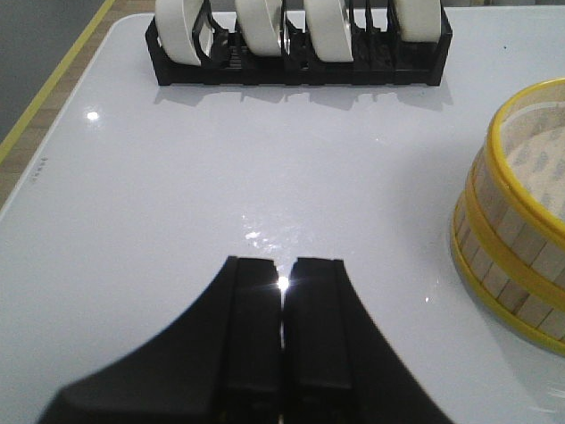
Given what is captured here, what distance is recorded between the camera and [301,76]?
2.005 feet

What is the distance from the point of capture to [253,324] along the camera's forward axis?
0.089m

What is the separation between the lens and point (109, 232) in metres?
0.468

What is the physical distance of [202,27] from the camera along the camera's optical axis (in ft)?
2.041

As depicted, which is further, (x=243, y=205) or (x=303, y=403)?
(x=243, y=205)

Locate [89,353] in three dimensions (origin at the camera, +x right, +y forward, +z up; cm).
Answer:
(-16.6, 38.7, -12.1)

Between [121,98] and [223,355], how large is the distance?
0.612m

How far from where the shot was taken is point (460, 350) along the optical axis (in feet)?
1.227

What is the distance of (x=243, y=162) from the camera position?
1.728 ft

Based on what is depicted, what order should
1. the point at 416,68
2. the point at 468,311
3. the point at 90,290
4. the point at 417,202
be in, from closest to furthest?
the point at 468,311
the point at 90,290
the point at 417,202
the point at 416,68

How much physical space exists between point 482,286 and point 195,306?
36.2 cm

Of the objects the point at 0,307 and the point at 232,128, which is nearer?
the point at 0,307

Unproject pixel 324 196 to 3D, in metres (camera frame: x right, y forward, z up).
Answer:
(0.047, 0.486, 0.017)

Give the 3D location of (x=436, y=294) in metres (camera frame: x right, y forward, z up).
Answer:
(0.142, 0.407, -0.075)

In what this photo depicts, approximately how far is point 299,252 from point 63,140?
1.146ft

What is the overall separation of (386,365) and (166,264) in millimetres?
385

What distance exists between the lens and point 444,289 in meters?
0.409

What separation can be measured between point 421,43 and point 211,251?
40.1cm

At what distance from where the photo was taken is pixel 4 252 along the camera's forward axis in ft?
1.501

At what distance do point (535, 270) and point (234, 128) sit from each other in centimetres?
37.9

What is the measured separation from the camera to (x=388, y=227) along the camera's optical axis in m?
0.457

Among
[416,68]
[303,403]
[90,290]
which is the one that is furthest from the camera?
[416,68]
